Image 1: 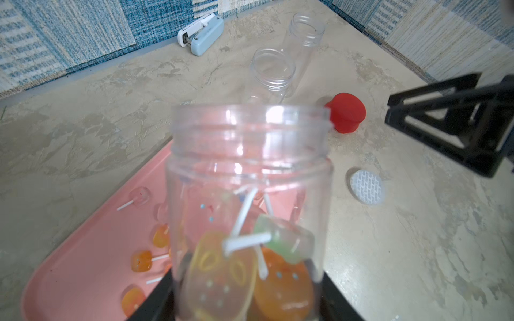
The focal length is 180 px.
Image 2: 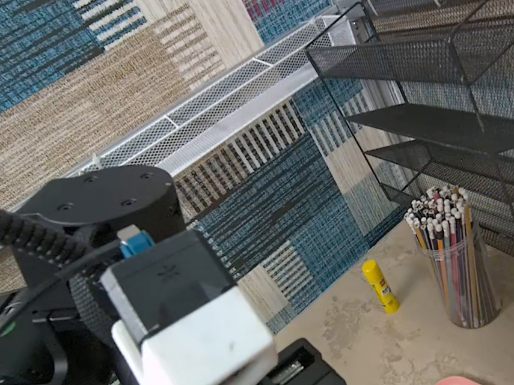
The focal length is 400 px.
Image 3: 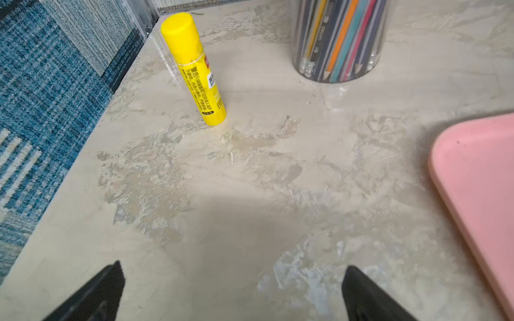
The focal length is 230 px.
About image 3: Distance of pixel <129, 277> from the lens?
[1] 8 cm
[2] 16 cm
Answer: 2
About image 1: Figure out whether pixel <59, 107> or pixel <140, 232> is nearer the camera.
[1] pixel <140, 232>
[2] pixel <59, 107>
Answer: 1
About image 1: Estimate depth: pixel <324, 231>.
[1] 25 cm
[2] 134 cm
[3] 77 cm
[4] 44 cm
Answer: 1
